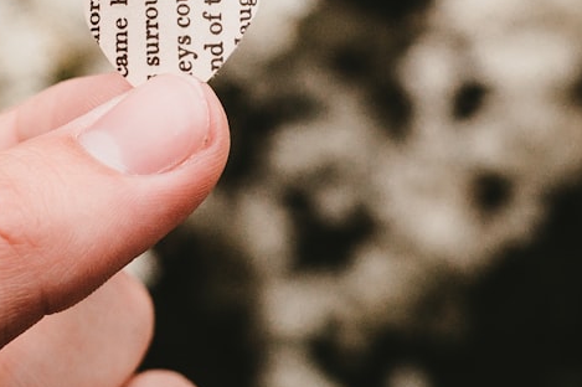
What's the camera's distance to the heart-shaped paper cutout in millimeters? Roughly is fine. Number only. 158
